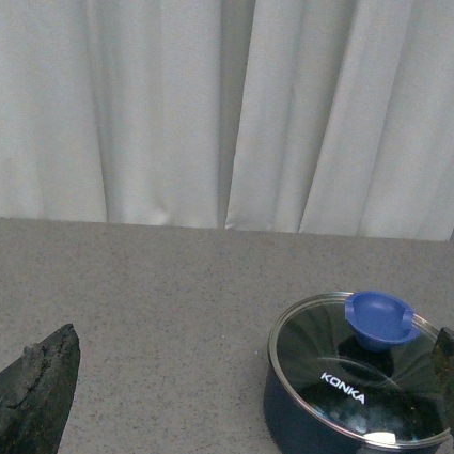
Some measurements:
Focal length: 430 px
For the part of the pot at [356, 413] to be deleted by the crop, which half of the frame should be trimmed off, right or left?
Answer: right
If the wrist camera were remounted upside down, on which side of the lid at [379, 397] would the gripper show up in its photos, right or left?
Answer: right
